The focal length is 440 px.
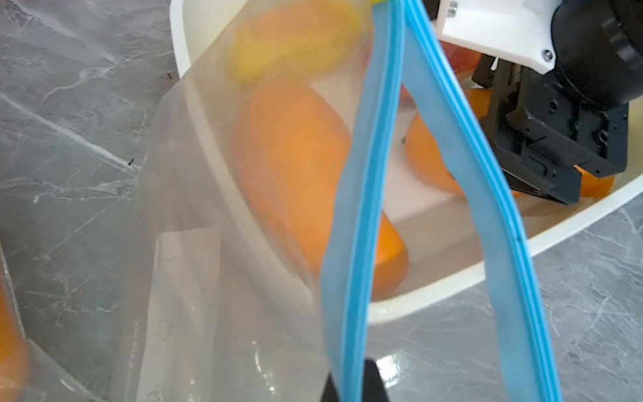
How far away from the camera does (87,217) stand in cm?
31.0

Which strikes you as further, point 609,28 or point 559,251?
point 559,251

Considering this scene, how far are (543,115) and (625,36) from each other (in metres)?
0.047

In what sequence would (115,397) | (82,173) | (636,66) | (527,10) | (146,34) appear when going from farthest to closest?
(146,34) → (82,173) → (115,397) → (527,10) → (636,66)

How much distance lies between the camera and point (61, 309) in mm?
285

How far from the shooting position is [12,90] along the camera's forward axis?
348 millimetres

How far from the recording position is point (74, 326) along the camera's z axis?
281 millimetres

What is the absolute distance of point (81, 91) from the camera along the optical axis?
355 millimetres

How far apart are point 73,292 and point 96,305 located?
17 millimetres

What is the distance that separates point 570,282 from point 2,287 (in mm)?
350

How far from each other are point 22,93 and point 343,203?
357 millimetres

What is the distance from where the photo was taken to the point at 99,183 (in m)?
0.321

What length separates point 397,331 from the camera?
0.292 m

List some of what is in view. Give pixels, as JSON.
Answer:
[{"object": "blue zipper strip", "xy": [365, 192]}, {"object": "zip-top bag", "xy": [250, 293]}]

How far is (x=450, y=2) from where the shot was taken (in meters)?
0.196

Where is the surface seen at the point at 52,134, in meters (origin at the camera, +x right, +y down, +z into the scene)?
(-0.195, -0.048, 0.335)

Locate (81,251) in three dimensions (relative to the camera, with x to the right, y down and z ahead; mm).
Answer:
(-151, 28, 300)

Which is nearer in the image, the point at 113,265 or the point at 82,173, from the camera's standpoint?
the point at 113,265
